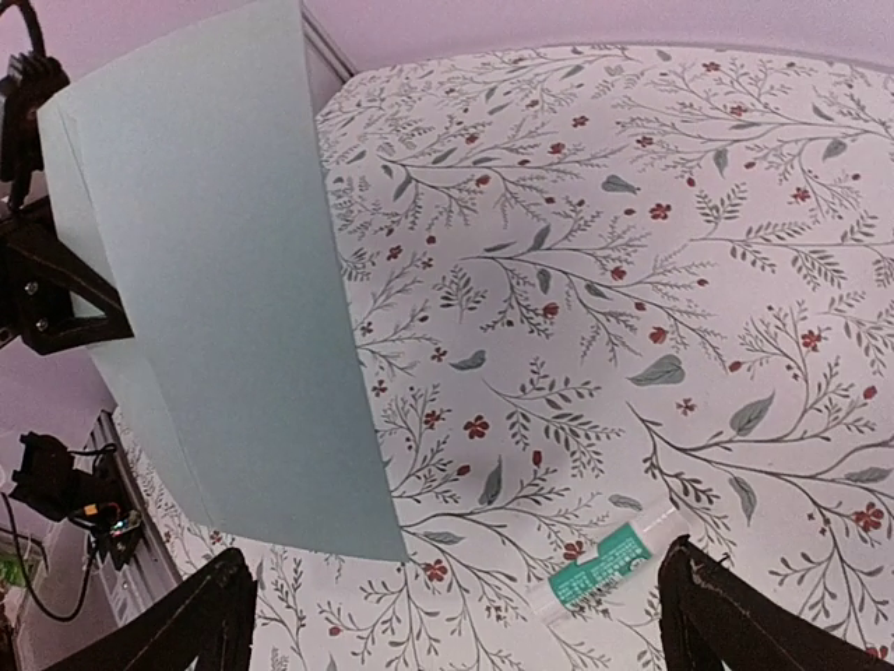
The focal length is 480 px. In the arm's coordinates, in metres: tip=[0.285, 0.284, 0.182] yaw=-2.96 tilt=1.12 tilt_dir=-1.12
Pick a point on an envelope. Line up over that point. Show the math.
Envelope: at (185, 178)
Where the gripper would land: (611, 591)
Offset right in the picture: about -0.053 m
Offset up in the picture: about 0.099 m
Picture right, in the arm's axes = (cos(yaw), sin(yaw)) = (cos(-2.96), sin(-2.96)) = (-0.984, -0.181)
Picture up, in the arm's axes = (-sin(yaw), cos(yaw)) = (0.181, -0.984)
Move = offset right * picture right + offset up * picture up = -0.053 * (-0.984, -0.181) + 0.099 * (0.181, -0.984) = (0.070, -0.088) m
New position = tip + move = (0.285, 0.284) + (0.070, -0.088) = (0.355, 0.196) m
Distance to move = sqrt(0.070^2 + (-0.088)^2) = 0.112 m
Lined up to begin with (within 0.02 m)? 0.112 >= 0.02, so no
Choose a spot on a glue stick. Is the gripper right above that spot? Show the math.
Glue stick: at (647, 537)
Where the gripper would land: (611, 591)
Offset right in the picture: about 0.024 m
Offset up in the picture: about 0.025 m
Picture right, in the arm's axes = (cos(yaw), sin(yaw)) = (cos(-2.96), sin(-2.96)) = (-0.984, -0.181)
Picture up, in the arm's axes = (-sin(yaw), cos(yaw)) = (0.181, -0.984)
Move = offset right * picture right + offset up * picture up = 0.024 * (-0.984, -0.181) + 0.025 * (0.181, -0.984) = (-0.019, -0.029) m
New position = tip + move = (0.285, 0.284) + (-0.019, -0.029) = (0.266, 0.255) m
Distance to move = sqrt((-0.019)^2 + (-0.029)^2) = 0.035 m
Lined up (within 0.02 m)? 0.035 >= 0.02, so no
